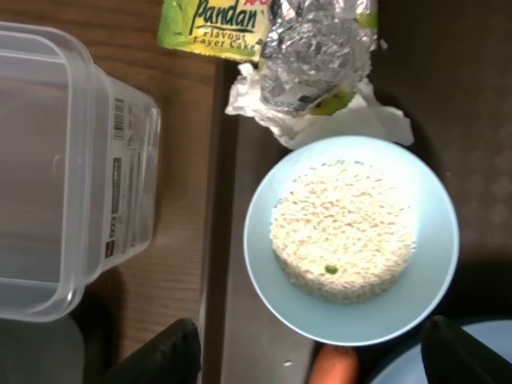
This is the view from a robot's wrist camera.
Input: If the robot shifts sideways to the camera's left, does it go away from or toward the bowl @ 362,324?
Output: Away from
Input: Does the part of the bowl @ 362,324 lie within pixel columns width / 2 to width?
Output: Yes
